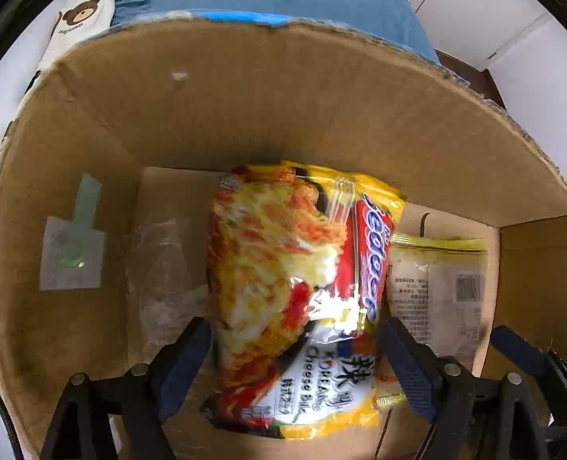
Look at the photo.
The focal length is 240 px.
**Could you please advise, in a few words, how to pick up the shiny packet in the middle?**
Grip its sides gently, without crushing.

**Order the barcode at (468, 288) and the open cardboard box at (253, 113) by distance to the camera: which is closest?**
the open cardboard box

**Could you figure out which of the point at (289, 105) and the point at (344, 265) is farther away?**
the point at (344, 265)

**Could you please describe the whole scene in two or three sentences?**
The view looks down into an open cardboard box holding a shiny red and yellow packet, with a paler, yellow-edged packet to its right. Clear plastic and some tape can be seen on the left side of the box. Dark gripper fingers reach in from the bottom of the view.

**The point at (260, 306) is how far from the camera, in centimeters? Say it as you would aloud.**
ten centimetres

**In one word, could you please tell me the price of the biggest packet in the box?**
Unknown

